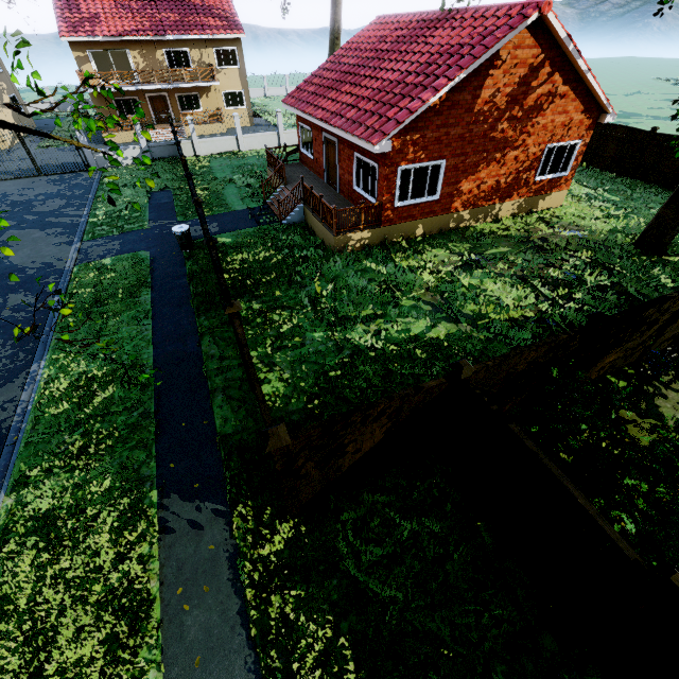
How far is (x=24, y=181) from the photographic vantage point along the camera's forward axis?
21.1 metres

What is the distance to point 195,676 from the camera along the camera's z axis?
4.61m

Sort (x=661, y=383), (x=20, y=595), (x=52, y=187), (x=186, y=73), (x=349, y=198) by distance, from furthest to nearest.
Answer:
(x=186, y=73), (x=52, y=187), (x=349, y=198), (x=661, y=383), (x=20, y=595)

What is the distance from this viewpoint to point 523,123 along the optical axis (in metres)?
12.9

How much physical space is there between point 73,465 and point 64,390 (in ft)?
8.06

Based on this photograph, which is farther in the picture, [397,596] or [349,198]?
[349,198]

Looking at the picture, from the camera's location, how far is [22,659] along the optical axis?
4816mm

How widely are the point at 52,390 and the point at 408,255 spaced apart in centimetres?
1161

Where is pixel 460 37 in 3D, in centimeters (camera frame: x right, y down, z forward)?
(412, -1025, 1152)

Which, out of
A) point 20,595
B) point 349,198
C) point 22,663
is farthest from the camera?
point 349,198

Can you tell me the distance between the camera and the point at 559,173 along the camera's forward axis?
1518cm

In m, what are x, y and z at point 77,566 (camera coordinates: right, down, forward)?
(-4.31, 3.73, 5.59)

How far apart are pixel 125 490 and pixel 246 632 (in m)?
3.47

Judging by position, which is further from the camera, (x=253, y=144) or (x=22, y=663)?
(x=253, y=144)

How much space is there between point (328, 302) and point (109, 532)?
7547mm

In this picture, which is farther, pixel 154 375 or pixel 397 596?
pixel 154 375

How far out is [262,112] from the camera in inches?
1510

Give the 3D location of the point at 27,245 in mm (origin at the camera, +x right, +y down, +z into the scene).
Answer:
(-13416, -4032, 14578)

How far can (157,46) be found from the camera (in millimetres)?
27547

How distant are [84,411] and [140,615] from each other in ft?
15.9

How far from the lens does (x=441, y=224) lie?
14.3 m

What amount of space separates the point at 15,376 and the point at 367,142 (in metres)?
12.3

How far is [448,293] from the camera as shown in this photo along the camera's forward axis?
1100cm
